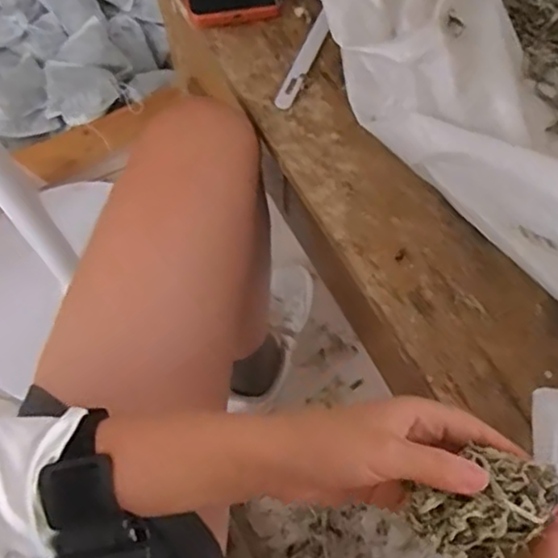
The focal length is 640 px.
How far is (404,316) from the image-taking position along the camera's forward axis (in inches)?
17.27

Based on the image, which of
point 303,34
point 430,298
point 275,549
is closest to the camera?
point 430,298

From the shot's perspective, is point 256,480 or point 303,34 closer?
point 256,480

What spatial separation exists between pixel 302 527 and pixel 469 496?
566 mm

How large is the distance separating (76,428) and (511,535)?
8.86 inches

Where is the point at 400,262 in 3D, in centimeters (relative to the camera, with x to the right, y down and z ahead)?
(8.6, -1.2, 45.4)

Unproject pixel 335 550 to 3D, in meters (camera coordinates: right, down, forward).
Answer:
(0.072, 0.342, 0.814)

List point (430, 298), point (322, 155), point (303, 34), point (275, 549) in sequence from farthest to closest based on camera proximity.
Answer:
point (275, 549) > point (303, 34) > point (322, 155) > point (430, 298)

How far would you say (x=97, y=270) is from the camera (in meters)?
0.47

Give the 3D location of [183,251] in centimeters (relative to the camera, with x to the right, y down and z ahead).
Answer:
(-6.9, -2.0, 46.9)

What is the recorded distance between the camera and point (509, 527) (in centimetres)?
31.0

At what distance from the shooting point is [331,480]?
1.033 feet

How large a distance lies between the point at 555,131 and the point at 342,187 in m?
0.16

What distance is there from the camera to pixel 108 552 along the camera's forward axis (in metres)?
0.34

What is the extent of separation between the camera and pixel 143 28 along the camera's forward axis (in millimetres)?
1105

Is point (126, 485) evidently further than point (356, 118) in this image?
No

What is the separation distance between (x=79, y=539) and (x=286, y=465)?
11.6 centimetres

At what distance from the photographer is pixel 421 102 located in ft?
1.47

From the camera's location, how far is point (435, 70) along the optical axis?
1.440ft

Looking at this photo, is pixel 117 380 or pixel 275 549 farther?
pixel 275 549

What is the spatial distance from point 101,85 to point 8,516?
81.1 cm

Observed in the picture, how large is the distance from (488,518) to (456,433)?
4.9 centimetres

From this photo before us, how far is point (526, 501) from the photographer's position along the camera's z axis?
0.31 meters
